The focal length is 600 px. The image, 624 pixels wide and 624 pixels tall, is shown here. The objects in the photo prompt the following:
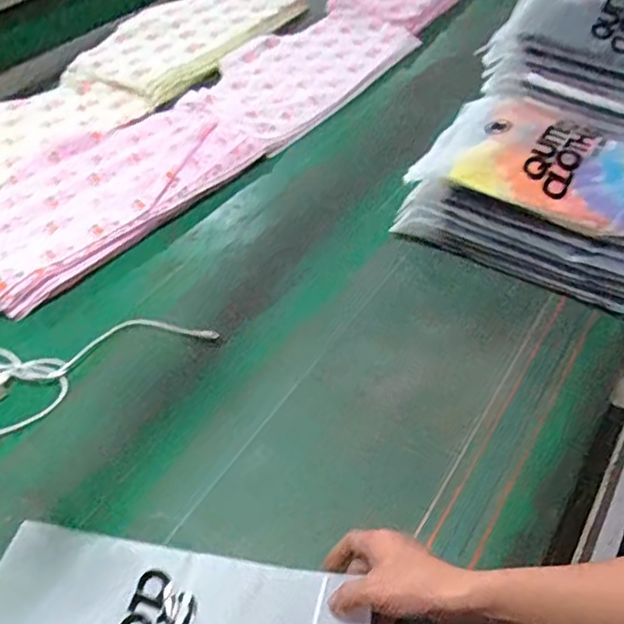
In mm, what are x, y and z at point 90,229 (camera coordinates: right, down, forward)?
(-311, -111, 935)

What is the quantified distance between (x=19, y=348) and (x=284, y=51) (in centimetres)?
86.7

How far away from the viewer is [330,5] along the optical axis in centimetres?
150.2

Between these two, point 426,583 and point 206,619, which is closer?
point 426,583

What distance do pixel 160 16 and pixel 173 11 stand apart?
0.037 metres

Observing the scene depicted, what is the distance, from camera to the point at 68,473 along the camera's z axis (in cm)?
67.7

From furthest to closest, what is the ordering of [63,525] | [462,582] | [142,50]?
1. [142,50]
2. [63,525]
3. [462,582]

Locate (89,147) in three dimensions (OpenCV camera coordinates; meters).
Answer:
(-0.360, -0.262, 1.102)

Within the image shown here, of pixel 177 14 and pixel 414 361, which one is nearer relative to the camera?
pixel 414 361

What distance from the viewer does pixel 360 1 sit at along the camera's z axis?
60.30 inches

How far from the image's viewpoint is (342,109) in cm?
118.2

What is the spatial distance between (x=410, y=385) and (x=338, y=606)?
0.305 meters

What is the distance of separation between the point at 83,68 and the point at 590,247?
1.098 m

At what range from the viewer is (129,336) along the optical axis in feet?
2.667

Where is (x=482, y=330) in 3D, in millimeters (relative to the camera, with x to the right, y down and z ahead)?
(228, 27, 773)

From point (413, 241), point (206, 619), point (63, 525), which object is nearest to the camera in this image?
point (206, 619)

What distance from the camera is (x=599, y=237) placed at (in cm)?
71.1

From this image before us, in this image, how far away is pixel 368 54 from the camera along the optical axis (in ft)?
4.351

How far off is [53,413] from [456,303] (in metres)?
0.521

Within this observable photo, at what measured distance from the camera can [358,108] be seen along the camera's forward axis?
1175 millimetres

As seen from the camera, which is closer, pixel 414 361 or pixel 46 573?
pixel 46 573

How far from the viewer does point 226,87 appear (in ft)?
4.142

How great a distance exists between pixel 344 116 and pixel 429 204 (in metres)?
0.420
